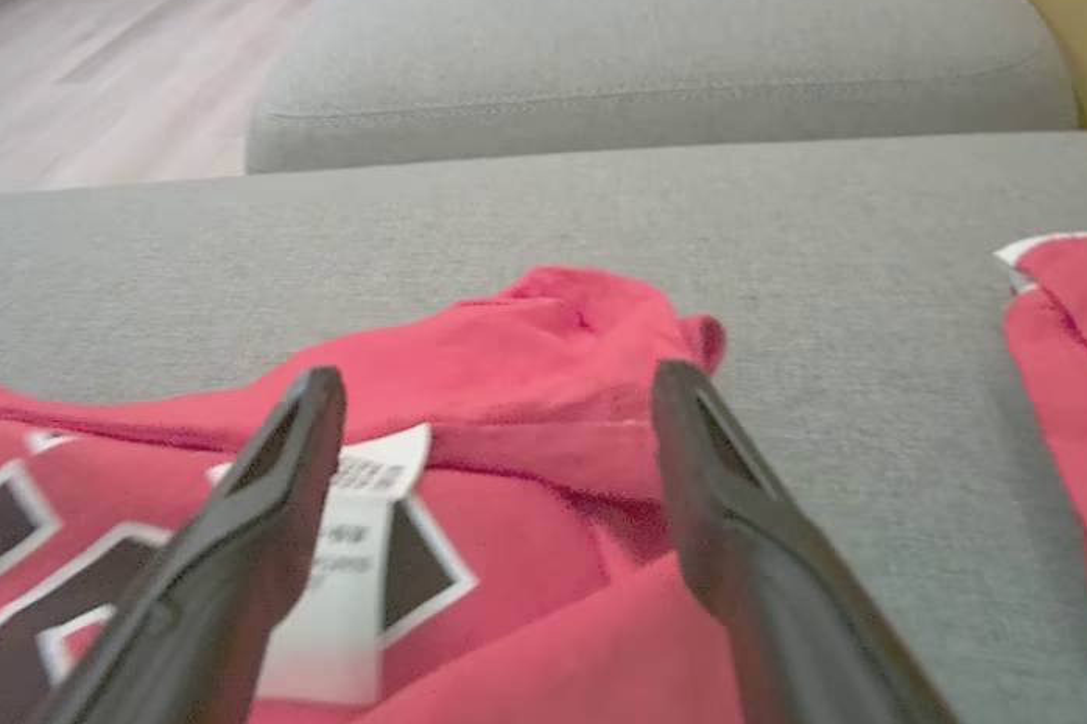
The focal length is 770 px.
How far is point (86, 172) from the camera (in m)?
1.284
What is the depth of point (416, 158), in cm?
50.6
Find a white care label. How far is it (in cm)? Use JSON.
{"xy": [323, 656], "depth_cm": 11.2}
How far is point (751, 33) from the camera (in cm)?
46.2
